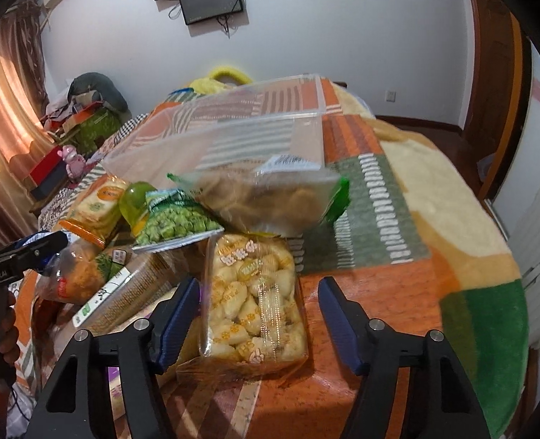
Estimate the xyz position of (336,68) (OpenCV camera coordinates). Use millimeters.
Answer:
(466, -1036, 1208)

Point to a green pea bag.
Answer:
[174, 222]

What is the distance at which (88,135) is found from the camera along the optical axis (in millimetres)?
1087

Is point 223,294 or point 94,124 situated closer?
point 223,294

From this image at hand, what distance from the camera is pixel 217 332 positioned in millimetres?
91

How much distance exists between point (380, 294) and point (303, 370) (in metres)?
0.063

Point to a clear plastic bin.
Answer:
[228,133]

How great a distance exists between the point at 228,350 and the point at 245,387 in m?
0.035

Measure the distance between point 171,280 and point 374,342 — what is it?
0.129 metres

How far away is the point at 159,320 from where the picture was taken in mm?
69

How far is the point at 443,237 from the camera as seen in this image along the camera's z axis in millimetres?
138

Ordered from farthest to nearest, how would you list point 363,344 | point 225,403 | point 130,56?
1. point 130,56
2. point 225,403
3. point 363,344

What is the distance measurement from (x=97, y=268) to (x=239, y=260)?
128 mm

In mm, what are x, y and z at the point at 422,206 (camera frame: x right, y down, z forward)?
(136, -13, 163)

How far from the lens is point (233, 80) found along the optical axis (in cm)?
129.2

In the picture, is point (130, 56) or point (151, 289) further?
point (130, 56)

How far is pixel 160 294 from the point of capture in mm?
133

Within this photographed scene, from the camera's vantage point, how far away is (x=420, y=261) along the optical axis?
12.5cm

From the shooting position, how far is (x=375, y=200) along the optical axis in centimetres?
17.0
